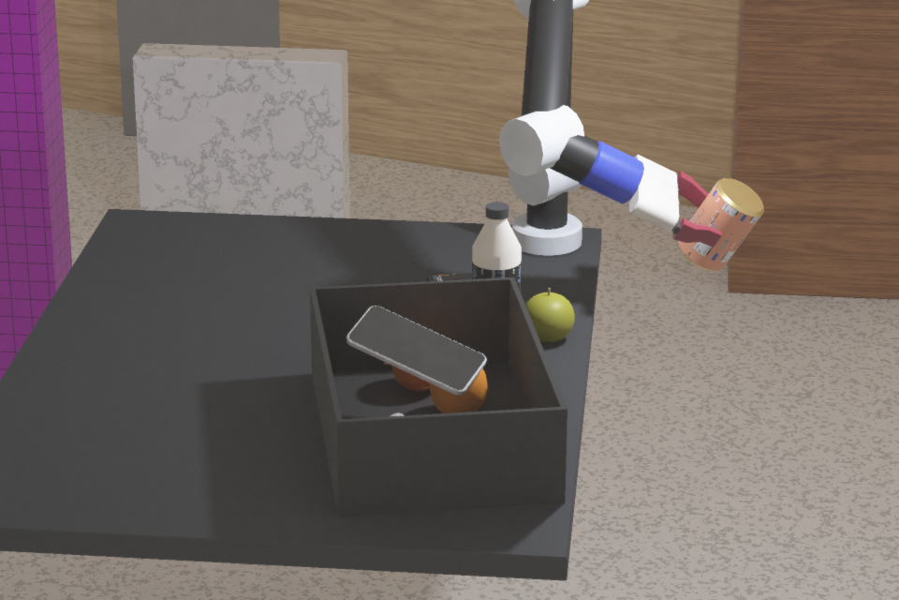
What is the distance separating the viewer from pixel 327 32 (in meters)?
6.01

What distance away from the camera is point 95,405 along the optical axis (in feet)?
9.55

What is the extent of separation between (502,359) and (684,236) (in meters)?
0.30

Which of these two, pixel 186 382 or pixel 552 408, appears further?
pixel 186 382

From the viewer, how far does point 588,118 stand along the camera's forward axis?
5.80 meters

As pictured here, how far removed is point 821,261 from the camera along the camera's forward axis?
5.23 m

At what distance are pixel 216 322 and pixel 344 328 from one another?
9.70 inches

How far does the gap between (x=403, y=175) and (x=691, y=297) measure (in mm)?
1013

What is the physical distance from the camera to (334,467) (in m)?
2.67

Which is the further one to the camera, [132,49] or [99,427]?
[132,49]

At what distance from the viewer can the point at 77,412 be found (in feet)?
9.50

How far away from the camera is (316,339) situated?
2.86m

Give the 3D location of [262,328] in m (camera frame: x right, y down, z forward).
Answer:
(-0.249, 0.038, 3.125)

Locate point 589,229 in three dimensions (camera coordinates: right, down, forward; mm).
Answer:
(206, -104, 3453)

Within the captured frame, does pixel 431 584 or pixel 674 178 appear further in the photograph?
pixel 431 584

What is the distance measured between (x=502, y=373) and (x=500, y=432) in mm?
360

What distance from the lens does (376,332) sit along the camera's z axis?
2.85 meters
